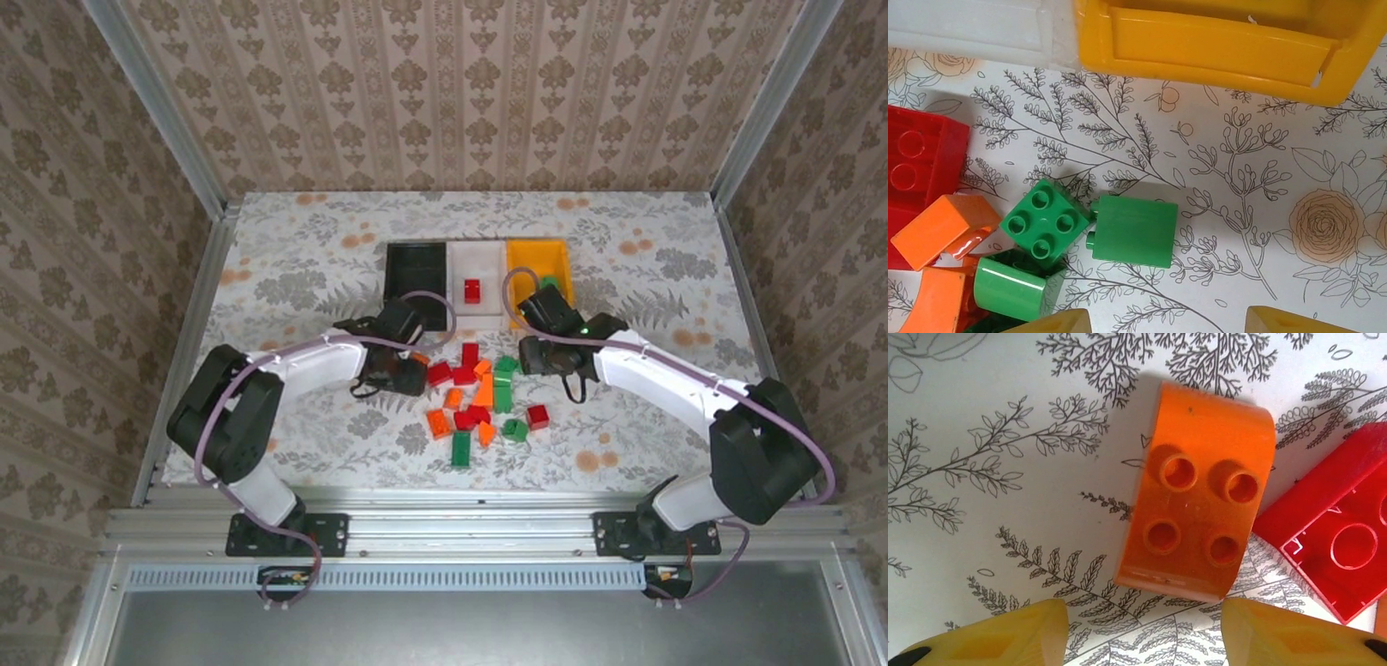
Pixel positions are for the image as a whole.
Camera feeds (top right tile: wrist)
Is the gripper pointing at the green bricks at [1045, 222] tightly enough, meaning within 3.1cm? No.
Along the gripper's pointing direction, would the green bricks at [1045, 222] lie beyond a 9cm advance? No.
